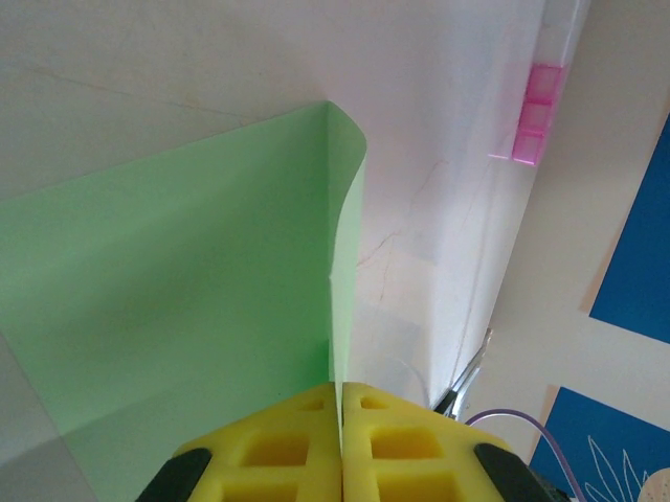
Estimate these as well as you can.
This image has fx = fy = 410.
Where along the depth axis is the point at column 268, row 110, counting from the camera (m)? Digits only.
0.107
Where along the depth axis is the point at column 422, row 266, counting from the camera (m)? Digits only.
0.258
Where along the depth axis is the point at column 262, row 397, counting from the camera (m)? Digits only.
0.147
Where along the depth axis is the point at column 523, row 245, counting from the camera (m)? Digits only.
0.643
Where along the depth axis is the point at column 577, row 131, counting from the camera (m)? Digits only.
0.580
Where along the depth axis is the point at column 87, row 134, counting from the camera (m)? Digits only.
0.072
